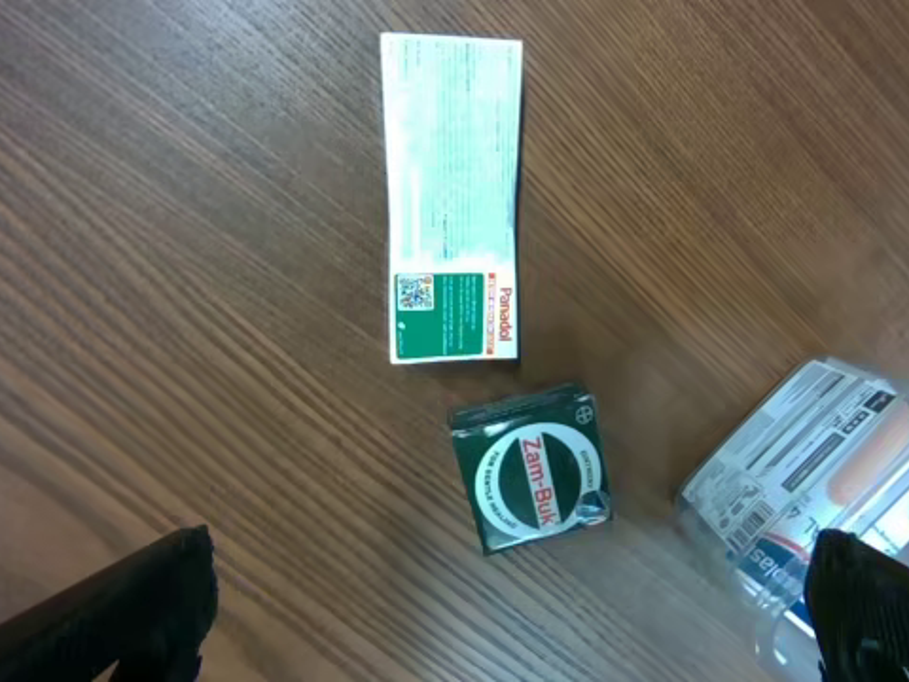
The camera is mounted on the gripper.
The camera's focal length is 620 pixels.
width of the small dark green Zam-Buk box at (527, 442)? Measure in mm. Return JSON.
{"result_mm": 60}

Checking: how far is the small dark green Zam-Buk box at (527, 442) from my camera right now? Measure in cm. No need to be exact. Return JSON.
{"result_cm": 26}

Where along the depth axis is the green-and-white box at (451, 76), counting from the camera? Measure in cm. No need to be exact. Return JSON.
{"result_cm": 22}

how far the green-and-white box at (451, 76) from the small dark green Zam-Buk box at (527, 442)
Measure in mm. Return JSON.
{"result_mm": 145}

